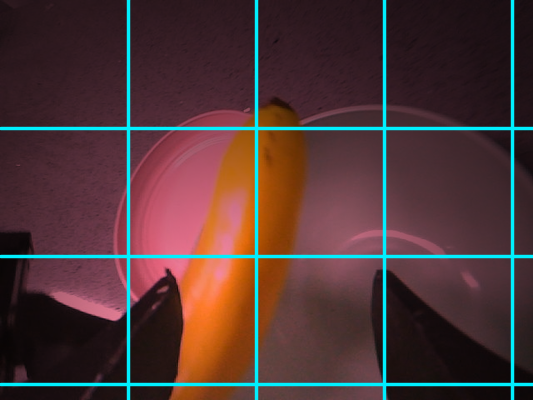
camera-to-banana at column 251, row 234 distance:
14.8 cm
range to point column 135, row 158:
48.8 cm
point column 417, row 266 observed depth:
26.5 cm
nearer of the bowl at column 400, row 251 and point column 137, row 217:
the bowl at column 400, row 251
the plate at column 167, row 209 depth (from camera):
42.1 cm
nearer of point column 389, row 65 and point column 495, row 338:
point column 495, row 338
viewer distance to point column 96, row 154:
53.5 cm
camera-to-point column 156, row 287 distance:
10.3 cm
